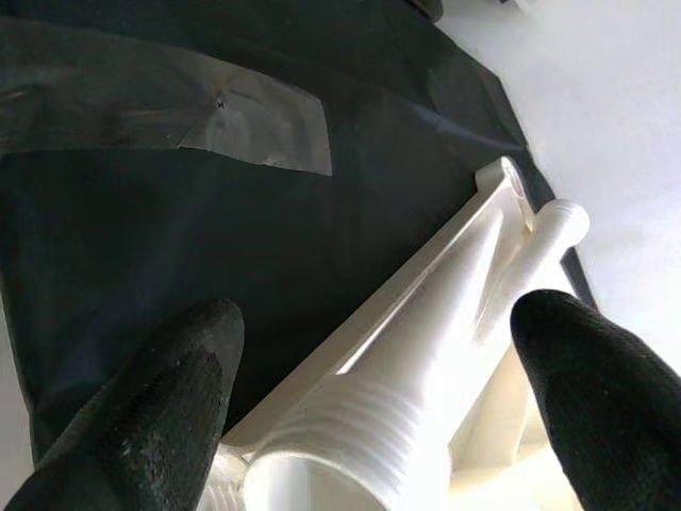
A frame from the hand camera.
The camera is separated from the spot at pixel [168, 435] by 7 cm.
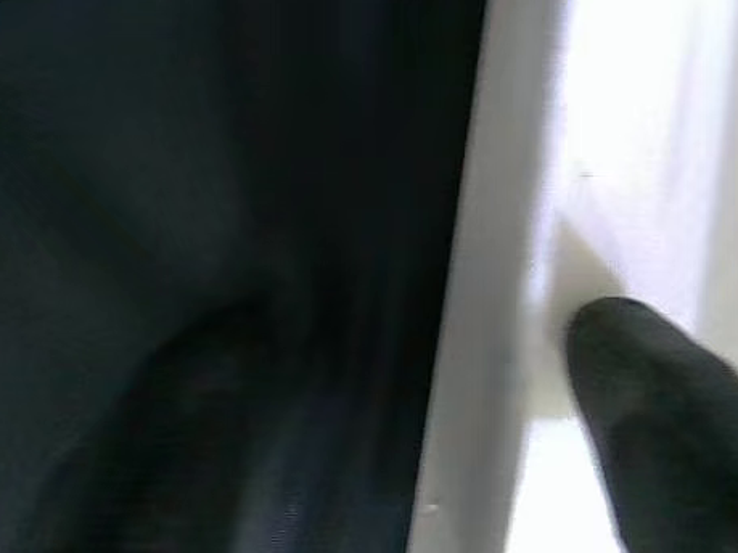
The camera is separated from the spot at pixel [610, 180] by 10 cm.
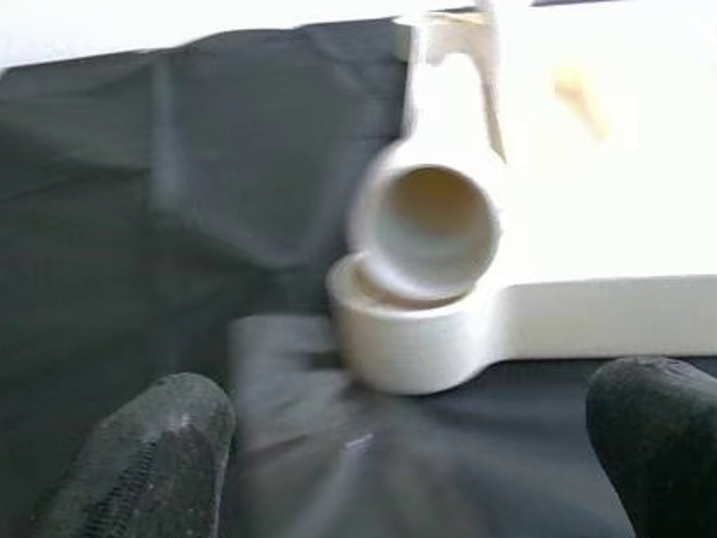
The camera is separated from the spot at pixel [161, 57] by 70 cm.
